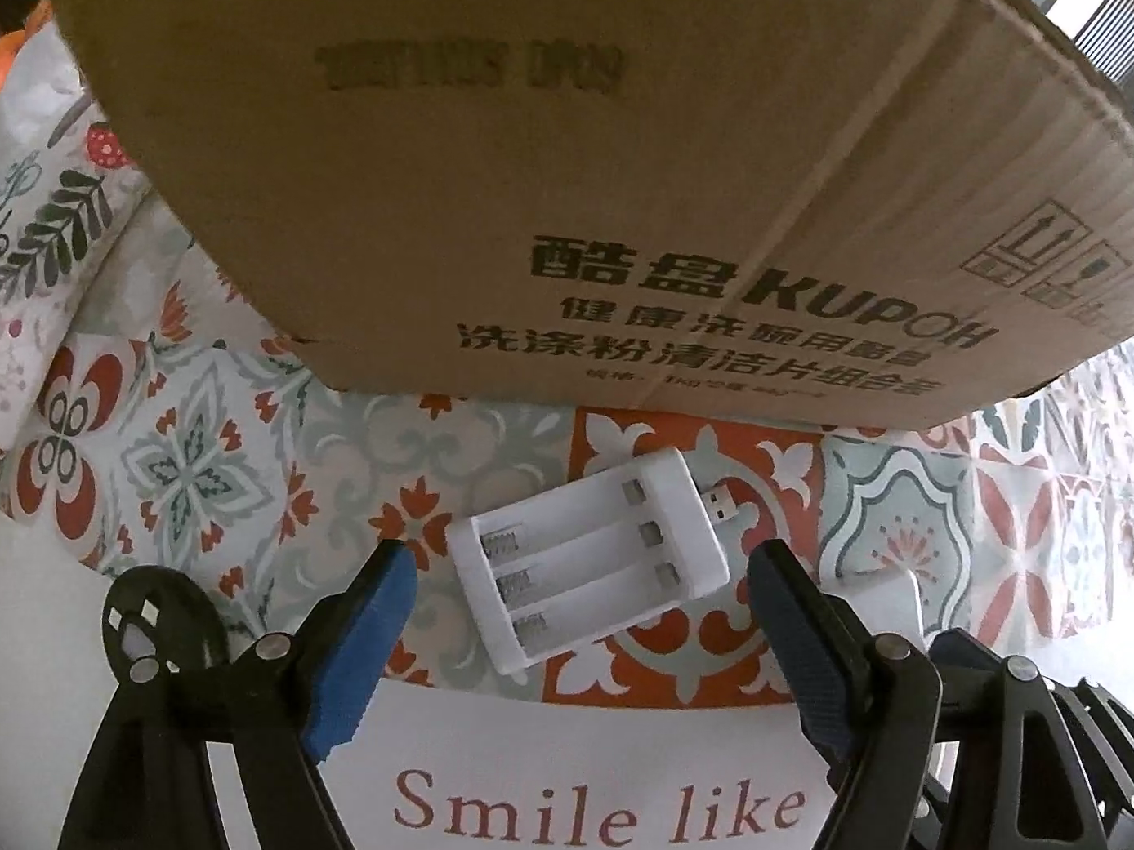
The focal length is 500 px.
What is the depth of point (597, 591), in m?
0.142
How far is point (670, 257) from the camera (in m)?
0.076
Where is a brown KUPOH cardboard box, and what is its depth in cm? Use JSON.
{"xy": [629, 170], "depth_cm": 5.8}
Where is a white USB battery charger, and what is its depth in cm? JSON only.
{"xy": [590, 558], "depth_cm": 14.5}
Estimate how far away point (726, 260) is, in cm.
7.5
